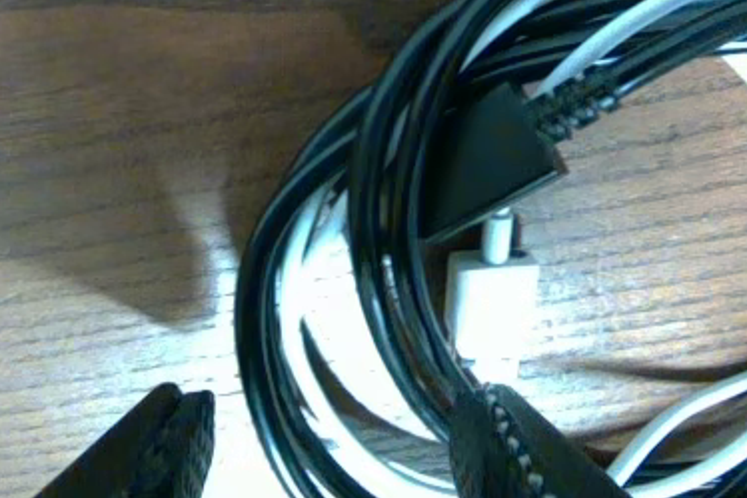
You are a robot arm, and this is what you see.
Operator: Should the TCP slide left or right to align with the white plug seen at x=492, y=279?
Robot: right
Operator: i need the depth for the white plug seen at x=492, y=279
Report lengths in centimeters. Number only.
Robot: 10
